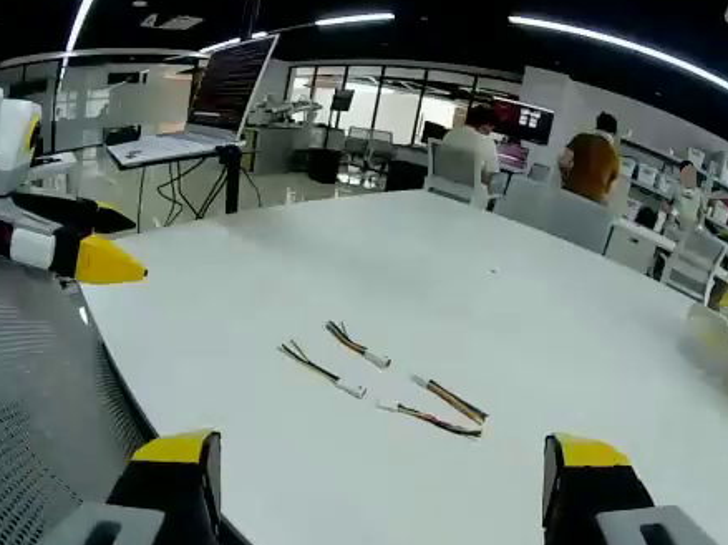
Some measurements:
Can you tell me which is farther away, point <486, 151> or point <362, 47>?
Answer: point <362, 47>
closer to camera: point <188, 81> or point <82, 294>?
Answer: point <82, 294>
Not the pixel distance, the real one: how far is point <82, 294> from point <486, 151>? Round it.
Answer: 8 ft
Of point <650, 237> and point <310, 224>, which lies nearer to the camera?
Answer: point <310, 224>
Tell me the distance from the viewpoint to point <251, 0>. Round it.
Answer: 2 ft
